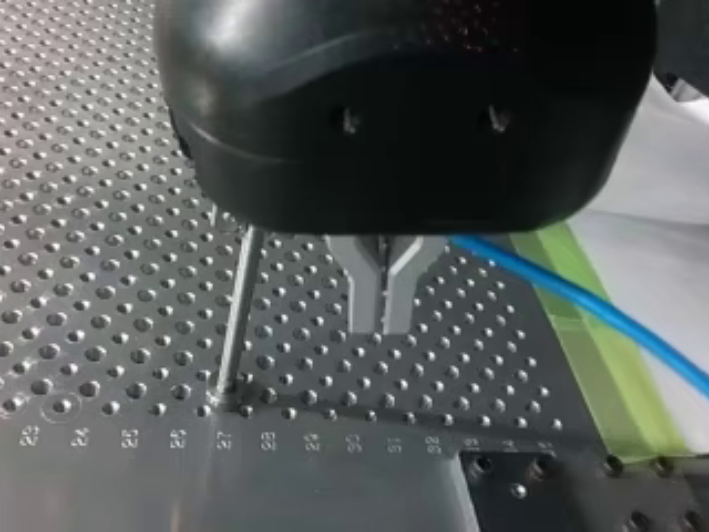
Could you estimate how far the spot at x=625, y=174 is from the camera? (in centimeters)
Approx. 58.5 cm
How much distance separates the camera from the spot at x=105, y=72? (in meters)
Approx. 0.491 m
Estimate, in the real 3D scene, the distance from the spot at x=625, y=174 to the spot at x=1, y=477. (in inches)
Approx. 20.4 in
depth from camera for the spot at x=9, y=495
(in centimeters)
Approx. 25.4 cm
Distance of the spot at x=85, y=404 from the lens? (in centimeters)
Approx. 29.1 cm
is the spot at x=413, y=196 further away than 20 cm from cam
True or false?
False
